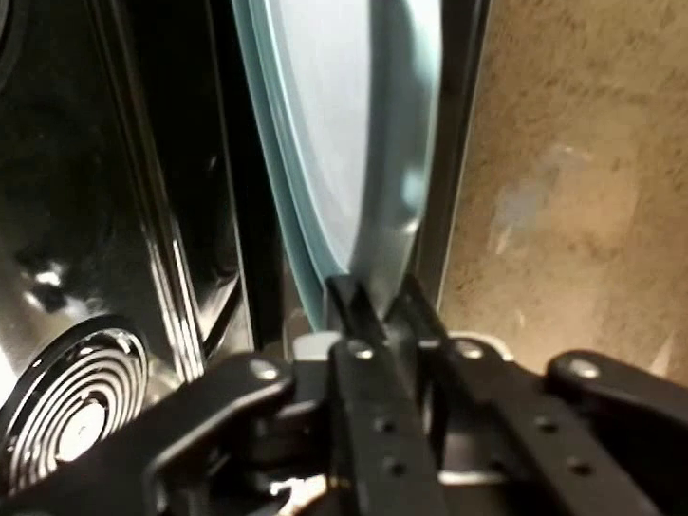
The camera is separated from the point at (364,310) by 0.152 meters.
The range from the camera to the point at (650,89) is 0.554 meters.
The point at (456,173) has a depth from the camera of 0.549 meters.
